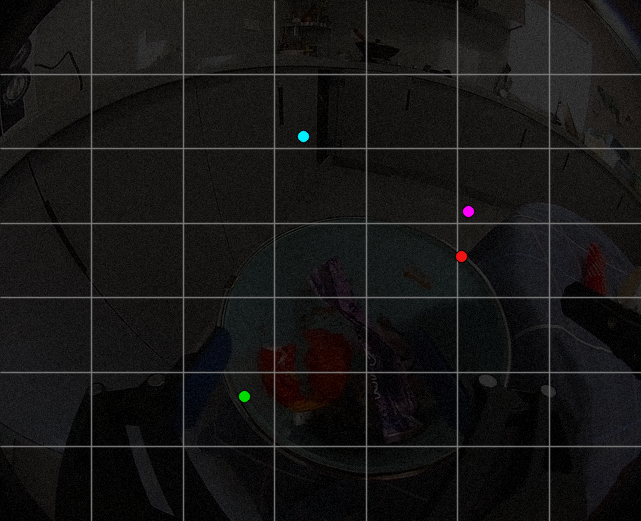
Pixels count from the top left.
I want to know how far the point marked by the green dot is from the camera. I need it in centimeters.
12.0 centimetres
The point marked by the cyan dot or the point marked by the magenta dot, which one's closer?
The point marked by the cyan dot
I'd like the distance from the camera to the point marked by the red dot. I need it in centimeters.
20.0 centimetres
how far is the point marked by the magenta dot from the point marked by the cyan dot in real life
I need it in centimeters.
113.1 centimetres
